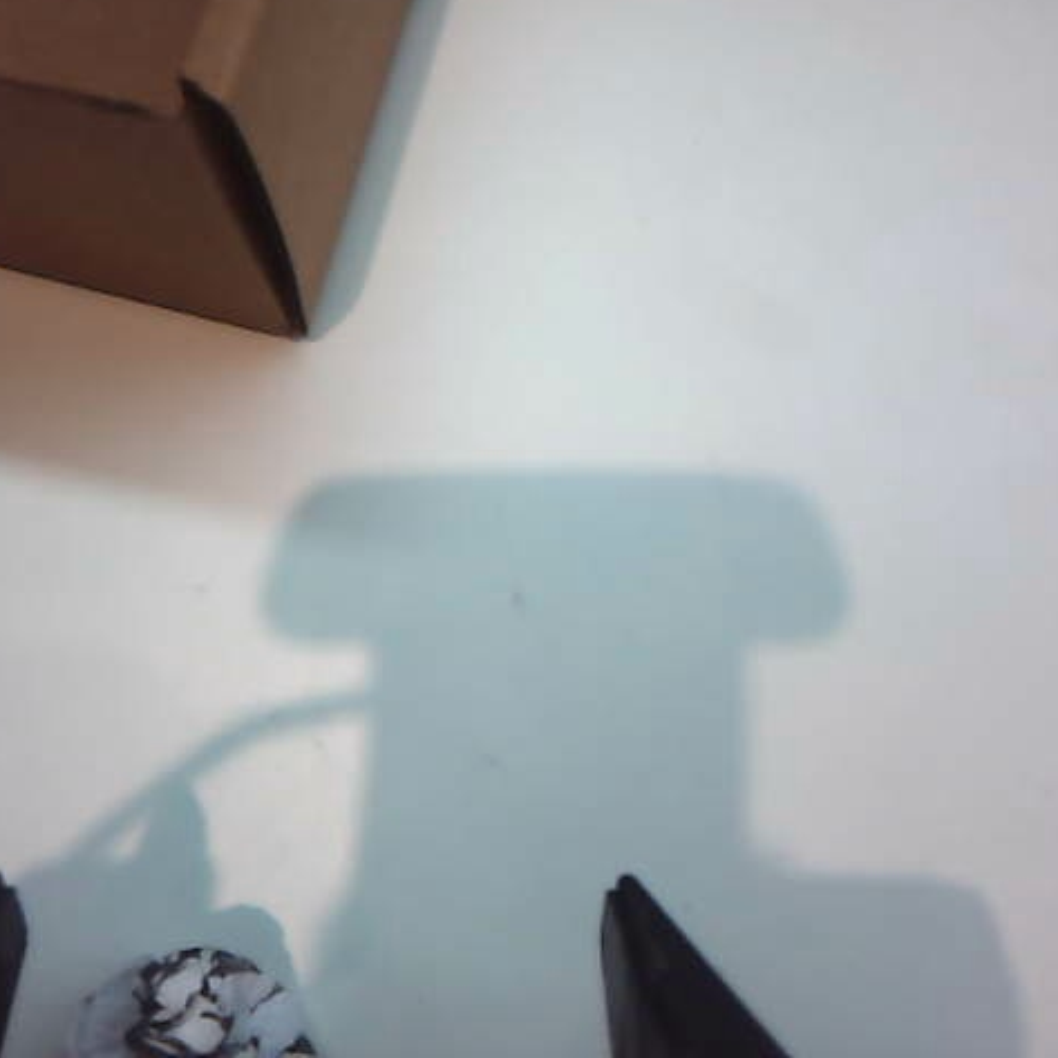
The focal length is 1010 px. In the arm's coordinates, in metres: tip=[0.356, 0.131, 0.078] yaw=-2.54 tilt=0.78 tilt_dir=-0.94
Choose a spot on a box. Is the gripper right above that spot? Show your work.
Box: at (148, 142)
Spot straight below the gripper: (363, 862)
Gap right in the picture ≈ -0.020 m
Gap up in the picture ≈ 0.077 m
Picture right, in the arm's axes = (cos(yaw), sin(yaw)) = (cos(-2.54), sin(-2.54)) = (-0.824, -0.566)
Picture up, in the arm's axes = (-sin(yaw), cos(yaw)) = (0.566, -0.824)
Move = gap right × picture right + gap up × picture up = -0.020 × (-0.824, -0.566) + 0.077 × (0.566, -0.824) = (0.060, -0.052) m
New position = tip + move = (0.356, 0.131) + (0.060, -0.052) = (0.416, 0.079) m
Distance to move = √(0.060² + (-0.052)²) = 0.079 m
Lined up (within 0.02 m)? 0.079 ≥ 0.02, so no
